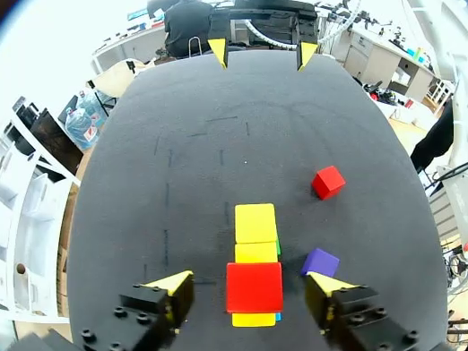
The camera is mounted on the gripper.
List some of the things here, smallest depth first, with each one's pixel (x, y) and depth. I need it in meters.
- red cube: [251, 287]; 0.098 m
- yellow cube: [238, 320]; 0.114 m
- yellow cube: [258, 252]; 0.135 m
- yellow cube: [254, 223]; 0.143 m
- purple cube: [319, 261]; 0.187 m
- red cube: [328, 182]; 0.226 m
- beige chair: [114, 81]; 0.925 m

